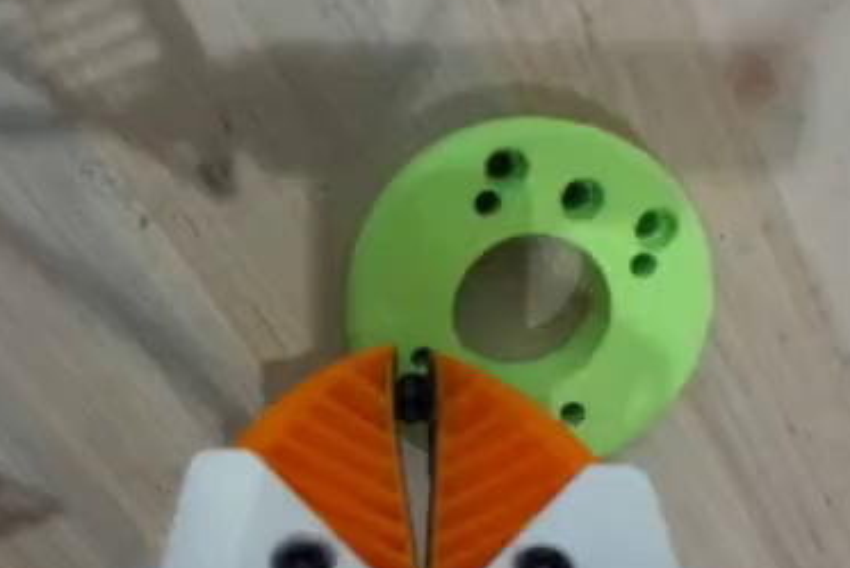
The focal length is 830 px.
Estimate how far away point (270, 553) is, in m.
0.141
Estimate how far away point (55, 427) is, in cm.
22.2
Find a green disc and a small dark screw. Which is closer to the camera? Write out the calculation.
Green disc: at (525, 174), depth ≈ 18.9 cm
Small dark screw: at (541, 562), depth ≈ 14.4 cm
Compare the depths: 14.4 < 18.9
Closer: small dark screw
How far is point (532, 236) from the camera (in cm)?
20.9
